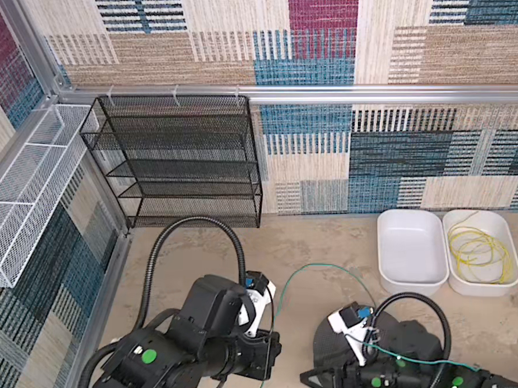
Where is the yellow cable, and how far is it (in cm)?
(480, 257), 113.8 cm
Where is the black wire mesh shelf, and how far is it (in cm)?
(167, 161), 112.7 cm
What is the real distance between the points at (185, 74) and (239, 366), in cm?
67.6
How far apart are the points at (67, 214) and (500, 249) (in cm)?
104.4
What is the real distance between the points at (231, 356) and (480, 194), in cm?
94.5
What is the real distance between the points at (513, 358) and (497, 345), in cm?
4.3
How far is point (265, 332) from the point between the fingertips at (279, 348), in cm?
10.2
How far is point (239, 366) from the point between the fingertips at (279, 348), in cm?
12.6
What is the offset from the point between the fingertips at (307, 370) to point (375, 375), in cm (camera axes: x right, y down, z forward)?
10.4, -1.0, -7.2
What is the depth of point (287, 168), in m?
1.158
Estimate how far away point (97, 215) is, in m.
1.152
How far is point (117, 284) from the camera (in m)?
1.103
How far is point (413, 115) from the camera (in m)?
1.056
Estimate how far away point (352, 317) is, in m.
0.677
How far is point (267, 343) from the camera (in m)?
0.600
